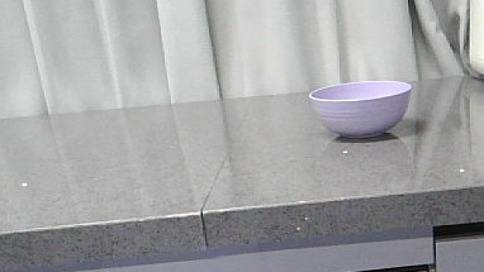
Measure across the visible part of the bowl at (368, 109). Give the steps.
True size ≈ 11.6 cm
Edges: (314, 109), (406, 109)
Size in pixels = 406 - 314 = 92 px
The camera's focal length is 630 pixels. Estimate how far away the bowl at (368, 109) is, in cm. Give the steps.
Distance from the camera = focal length × true size / size in pixels = 630 × 11.6 / 92 = 79.4 cm
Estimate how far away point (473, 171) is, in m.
0.66
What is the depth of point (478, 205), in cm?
62.3
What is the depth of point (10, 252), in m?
0.62
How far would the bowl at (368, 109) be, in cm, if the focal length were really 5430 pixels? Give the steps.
Distance from the camera = focal length × true size / size in pixels = 5430 × 11.6 / 92 = 684.7 cm
